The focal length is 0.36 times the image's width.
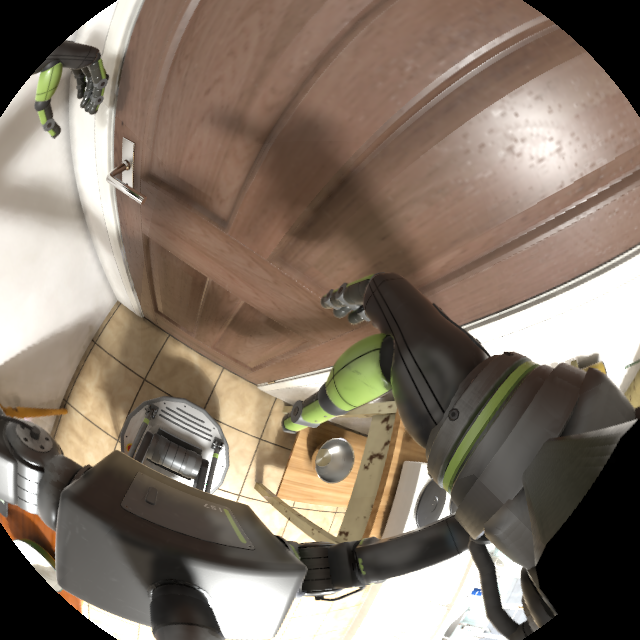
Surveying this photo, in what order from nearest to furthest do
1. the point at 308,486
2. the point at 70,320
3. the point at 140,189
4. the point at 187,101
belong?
1. the point at 187,101
2. the point at 140,189
3. the point at 70,320
4. the point at 308,486

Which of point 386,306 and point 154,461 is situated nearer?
point 386,306

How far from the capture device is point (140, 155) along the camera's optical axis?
0.247 meters

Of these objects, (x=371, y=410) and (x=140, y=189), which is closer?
(x=140, y=189)

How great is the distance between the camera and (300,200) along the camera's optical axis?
28.6 centimetres

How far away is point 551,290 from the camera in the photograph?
23.5cm

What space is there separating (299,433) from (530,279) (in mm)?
1182

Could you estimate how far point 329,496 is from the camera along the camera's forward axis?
1056 millimetres

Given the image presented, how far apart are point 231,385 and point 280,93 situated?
1.306m

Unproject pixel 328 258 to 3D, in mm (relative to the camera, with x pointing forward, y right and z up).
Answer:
(365, 14, 101)

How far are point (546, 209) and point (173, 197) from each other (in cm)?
59.7

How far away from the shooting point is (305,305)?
1.595 feet

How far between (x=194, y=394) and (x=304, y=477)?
0.749 metres

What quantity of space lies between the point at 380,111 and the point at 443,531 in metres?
0.486

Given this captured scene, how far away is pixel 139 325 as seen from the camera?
39.17 inches

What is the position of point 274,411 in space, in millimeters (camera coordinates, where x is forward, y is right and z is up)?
(1299, -278, -559)

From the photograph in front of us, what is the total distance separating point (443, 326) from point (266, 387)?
122.0 centimetres

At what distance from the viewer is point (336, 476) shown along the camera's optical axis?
105.1 cm

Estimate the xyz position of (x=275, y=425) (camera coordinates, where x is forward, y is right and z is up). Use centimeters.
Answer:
(127.0, -27.1, -64.2)

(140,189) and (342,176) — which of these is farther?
(140,189)

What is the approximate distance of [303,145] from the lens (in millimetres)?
217

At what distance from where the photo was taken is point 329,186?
0.259m

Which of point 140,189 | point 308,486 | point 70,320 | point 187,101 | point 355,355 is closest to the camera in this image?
point 355,355
